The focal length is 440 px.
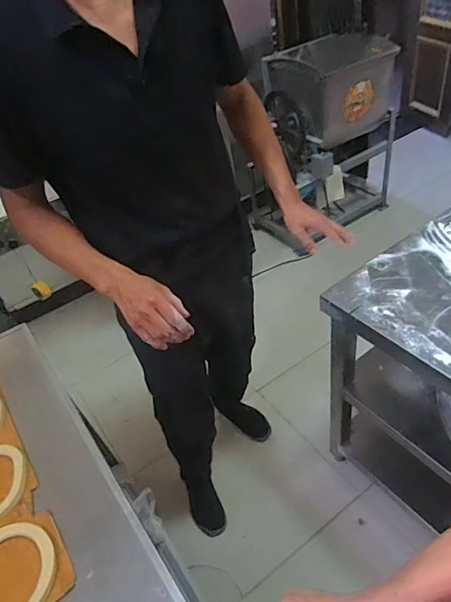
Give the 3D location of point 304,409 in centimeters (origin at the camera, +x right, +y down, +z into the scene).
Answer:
(33.2, 46.0, 176.9)

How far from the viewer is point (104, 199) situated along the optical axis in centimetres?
85.8

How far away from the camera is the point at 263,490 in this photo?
5.071 ft

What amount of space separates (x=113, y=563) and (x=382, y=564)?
104.5 cm

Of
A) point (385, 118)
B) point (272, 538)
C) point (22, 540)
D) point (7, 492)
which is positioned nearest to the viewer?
point (22, 540)

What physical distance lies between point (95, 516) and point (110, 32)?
745 millimetres

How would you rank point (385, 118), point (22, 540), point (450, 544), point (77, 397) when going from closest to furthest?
point (450, 544), point (22, 540), point (77, 397), point (385, 118)

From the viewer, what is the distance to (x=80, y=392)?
202.9 centimetres

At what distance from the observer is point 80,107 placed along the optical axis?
768 millimetres

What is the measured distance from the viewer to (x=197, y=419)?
1216 millimetres

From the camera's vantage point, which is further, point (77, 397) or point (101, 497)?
point (77, 397)

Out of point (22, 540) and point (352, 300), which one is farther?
point (352, 300)

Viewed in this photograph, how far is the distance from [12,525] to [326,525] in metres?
1.08

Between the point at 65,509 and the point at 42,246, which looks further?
the point at 42,246

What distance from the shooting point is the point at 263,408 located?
1.81 meters

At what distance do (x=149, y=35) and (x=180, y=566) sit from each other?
4.188 ft

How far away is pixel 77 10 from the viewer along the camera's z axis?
2.299 ft

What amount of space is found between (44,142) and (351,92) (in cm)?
193.6

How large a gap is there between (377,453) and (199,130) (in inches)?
44.98

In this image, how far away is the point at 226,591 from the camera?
127.4 cm

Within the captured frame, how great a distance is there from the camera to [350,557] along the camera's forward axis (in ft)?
4.42

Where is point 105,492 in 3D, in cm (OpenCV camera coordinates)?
(-19.8, 32.6, 72.3)

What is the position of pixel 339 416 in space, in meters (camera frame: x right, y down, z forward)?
(0.371, 0.379, 1.364)
